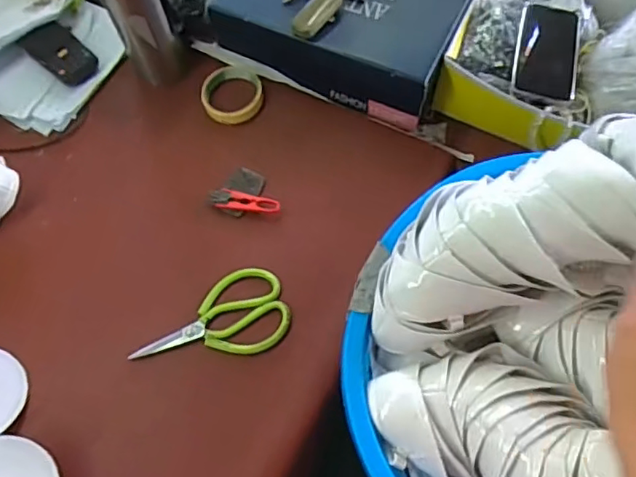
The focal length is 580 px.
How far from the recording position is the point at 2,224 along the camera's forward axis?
29.00 inches

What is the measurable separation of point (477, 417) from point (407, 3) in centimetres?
51.8

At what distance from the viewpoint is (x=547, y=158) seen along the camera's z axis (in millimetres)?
540

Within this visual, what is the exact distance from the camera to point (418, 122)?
2.551 ft

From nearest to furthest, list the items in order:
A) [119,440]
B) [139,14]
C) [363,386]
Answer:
[363,386]
[119,440]
[139,14]

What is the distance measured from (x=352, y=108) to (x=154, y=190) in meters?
0.29

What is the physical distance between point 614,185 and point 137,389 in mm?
541

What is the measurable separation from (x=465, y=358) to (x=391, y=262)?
0.382ft

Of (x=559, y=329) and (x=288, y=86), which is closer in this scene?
(x=559, y=329)

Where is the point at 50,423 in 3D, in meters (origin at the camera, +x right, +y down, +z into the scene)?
(-0.303, 0.210, 0.656)

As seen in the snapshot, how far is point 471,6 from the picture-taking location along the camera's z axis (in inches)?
29.80

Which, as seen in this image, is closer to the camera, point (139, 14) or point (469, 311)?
point (469, 311)

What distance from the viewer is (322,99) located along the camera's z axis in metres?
0.81

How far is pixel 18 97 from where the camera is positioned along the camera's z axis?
2.514 ft

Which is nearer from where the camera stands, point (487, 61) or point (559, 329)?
point (559, 329)

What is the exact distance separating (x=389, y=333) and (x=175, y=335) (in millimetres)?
259

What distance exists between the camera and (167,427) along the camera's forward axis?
65.0 centimetres

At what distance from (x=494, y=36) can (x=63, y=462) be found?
2.363 feet

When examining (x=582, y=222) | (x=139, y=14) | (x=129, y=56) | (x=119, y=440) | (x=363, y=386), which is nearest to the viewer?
(x=582, y=222)

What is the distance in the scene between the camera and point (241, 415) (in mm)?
658

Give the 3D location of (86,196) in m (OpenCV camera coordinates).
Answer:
(-0.301, -0.055, 0.756)

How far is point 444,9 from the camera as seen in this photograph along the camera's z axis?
2.415 feet

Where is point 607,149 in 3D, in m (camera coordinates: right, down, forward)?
(0.280, -0.086, 0.560)
